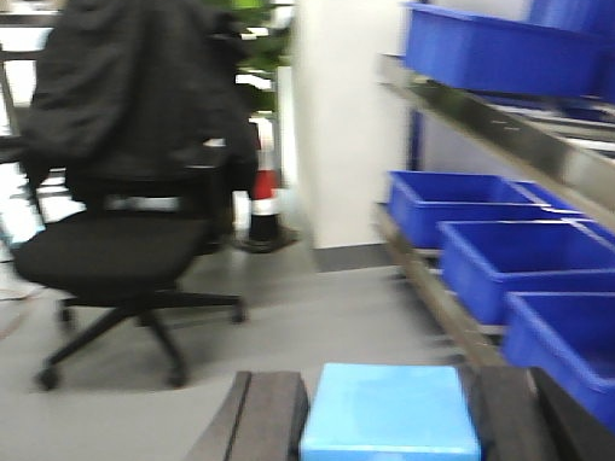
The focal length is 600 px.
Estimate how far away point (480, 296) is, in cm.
145.9
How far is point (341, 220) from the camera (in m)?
2.376
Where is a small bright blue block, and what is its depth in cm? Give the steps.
Location: (406, 410)
Edge pixels: (301, 439), (477, 443)
Size in pixels = sqrt((477 - 301)^2 + (443 - 439)^2) = 176 px
True size: about 2.9 cm
Depth = focal length * true size / size in pixels = 600 * 2.9 / 176 = 9.9 cm
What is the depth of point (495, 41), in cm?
118.2
